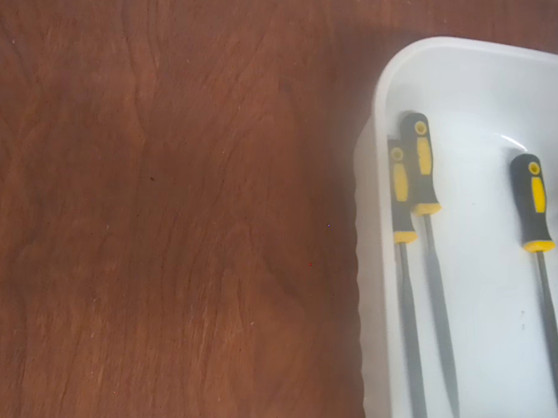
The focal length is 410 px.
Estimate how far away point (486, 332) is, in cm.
25.1
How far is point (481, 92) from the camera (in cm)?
27.1
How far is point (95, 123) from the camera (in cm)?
23.8
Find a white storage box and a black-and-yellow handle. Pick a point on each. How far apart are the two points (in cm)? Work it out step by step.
White storage box: at (505, 99), depth ≈ 27.8 cm
Black-and-yellow handle: at (416, 127), depth ≈ 27.1 cm
Gap across the image ≈ 6.6 cm
Depth gap = 27.8 - 27.1 = 0.7 cm
Distance = sqrt(gap across the image^2 + depth gap^2) = sqrt(6.6^2 + 0.7^2) = 6.6 cm
